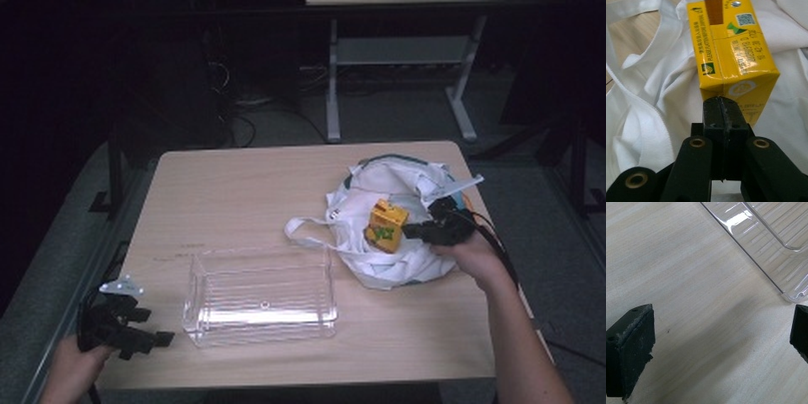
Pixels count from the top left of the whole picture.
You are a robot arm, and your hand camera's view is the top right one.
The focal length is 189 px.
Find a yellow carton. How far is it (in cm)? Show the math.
Location: (733, 50)
Edge pixels: (697, 69), (770, 54)
Size in pixels = sqrt((770 - 697)^2 + (69 - 54)^2) = 75 px
Actual size: about 4.1 cm
Distance from the camera = focal length * actual size / size in pixels = 189 * 4.1 / 75 = 10.3 cm
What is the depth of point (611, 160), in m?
0.159
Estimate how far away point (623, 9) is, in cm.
26.3
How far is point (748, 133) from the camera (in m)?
0.073
